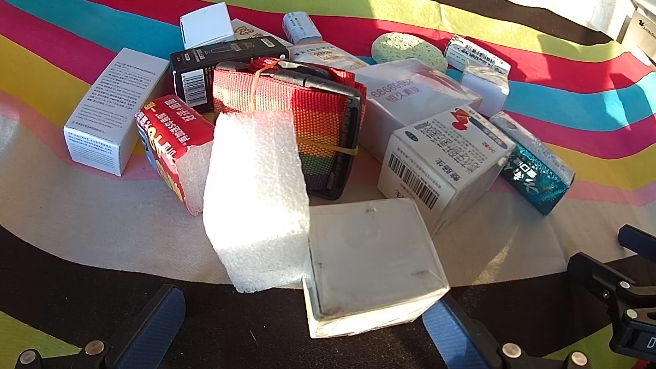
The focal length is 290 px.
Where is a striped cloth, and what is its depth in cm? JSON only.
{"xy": [240, 349], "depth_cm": 10.0}
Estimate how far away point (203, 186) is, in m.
0.127
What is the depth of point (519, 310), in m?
0.105
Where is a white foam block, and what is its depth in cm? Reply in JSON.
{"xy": [255, 199], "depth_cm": 7.6}
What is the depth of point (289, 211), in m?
0.075
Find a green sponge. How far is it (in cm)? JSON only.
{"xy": [394, 45], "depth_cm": 23.6}
